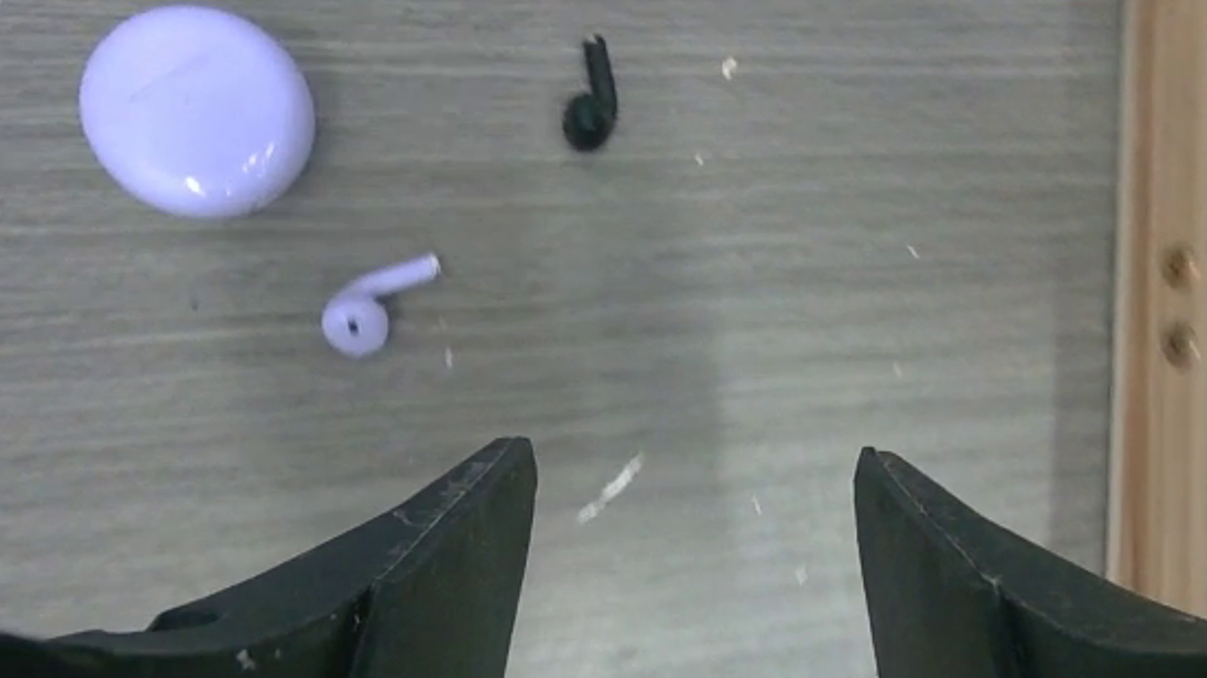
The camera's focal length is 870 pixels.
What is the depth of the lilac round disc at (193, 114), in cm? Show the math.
Actual size ≈ 4.7 cm
Opposite edges: (122, 186), (270, 38)
Size in the image = √((270 - 122)² + (186 - 38)²) = 209 px
Depth = focal length × actual size / size in the image = 870 × 4.7 / 209 = 19.6 cm
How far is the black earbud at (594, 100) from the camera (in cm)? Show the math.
Actual size ≈ 2.8 cm
Opposite edges: (581, 151), (607, 51)
Size in the image = √((607 - 581)² + (151 - 51)²) = 103 px
Depth = focal length × actual size / size in the image = 870 × 2.8 / 103 = 23.7 cm
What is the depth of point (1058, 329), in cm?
26.5
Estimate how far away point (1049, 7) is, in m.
0.264
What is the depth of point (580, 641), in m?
0.234
